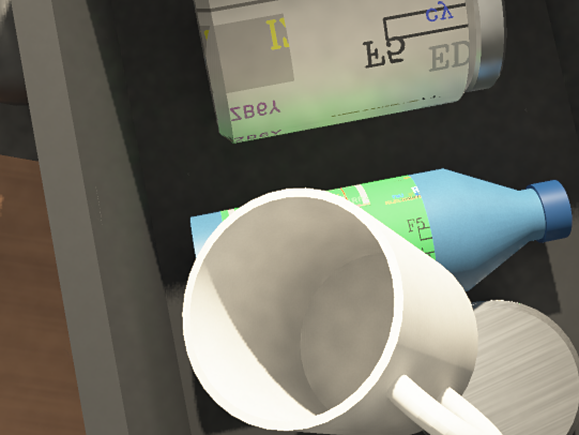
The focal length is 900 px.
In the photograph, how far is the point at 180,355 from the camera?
473 millimetres

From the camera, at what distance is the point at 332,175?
48.7cm

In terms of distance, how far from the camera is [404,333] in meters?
0.297

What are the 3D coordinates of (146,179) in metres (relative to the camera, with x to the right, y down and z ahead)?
(-0.077, -0.020, 0.482)

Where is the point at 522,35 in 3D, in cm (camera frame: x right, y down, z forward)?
(13.0, -10.1, 50.1)

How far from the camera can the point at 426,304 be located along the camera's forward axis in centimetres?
31.8

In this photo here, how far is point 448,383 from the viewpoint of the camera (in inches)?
14.02

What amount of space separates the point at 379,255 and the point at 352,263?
0.013 meters

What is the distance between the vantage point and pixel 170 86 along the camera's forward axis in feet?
1.601

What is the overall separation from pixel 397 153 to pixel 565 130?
3.71 inches

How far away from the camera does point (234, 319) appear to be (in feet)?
1.175

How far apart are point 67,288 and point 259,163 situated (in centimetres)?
23.7

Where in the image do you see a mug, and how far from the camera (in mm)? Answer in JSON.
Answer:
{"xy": [328, 325], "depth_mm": 409}

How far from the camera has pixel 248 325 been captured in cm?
36.9

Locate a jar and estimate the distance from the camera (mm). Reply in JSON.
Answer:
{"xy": [344, 38], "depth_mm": 407}

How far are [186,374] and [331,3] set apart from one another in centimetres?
20.3

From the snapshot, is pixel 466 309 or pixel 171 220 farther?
pixel 171 220
